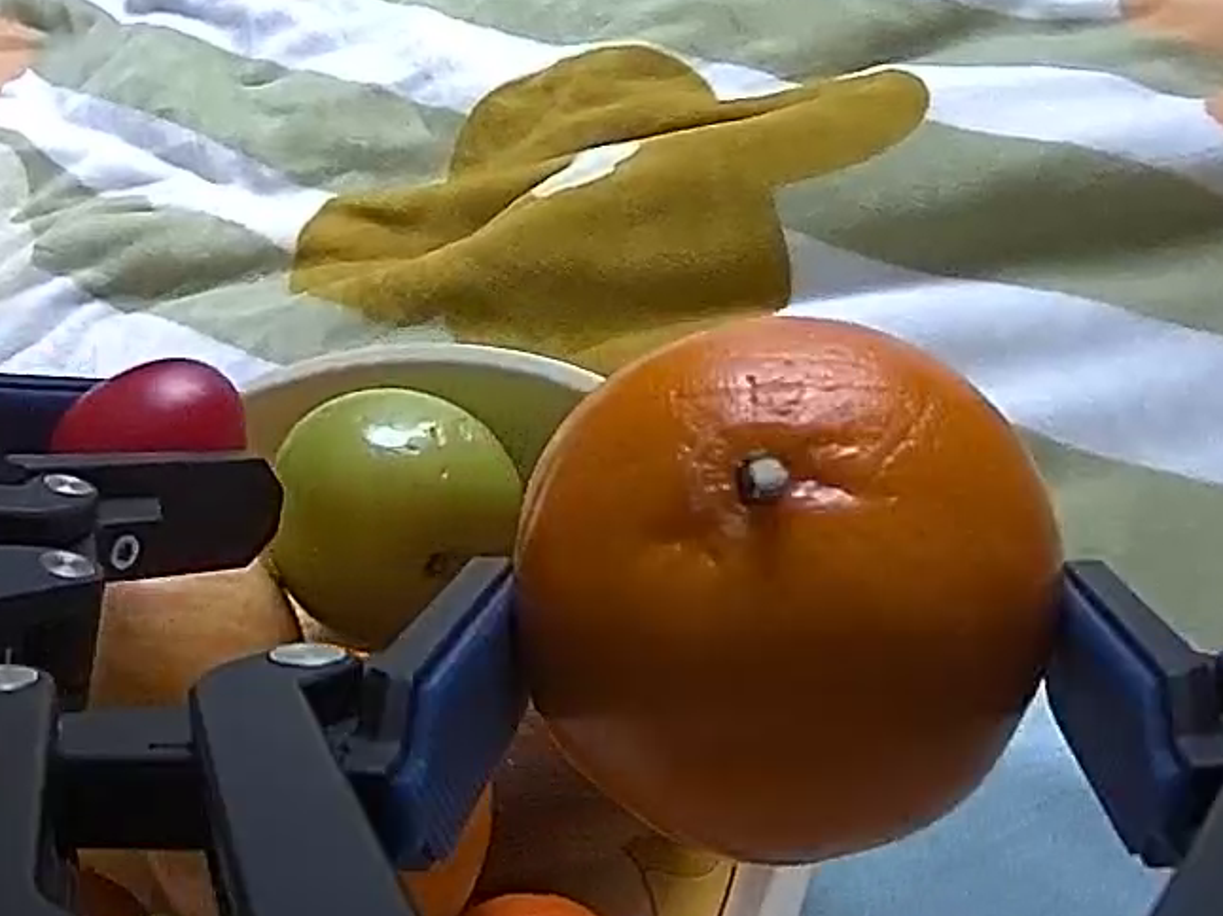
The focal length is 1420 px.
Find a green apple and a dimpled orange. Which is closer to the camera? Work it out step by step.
Green apple: at (398, 487), depth ≈ 26.4 cm
Dimpled orange: at (786, 563), depth ≈ 11.8 cm
Compare the depths: 11.8 < 26.4
Closer to the camera: dimpled orange
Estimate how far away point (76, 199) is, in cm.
74.9
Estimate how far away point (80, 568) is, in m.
0.146
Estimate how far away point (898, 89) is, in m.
0.653
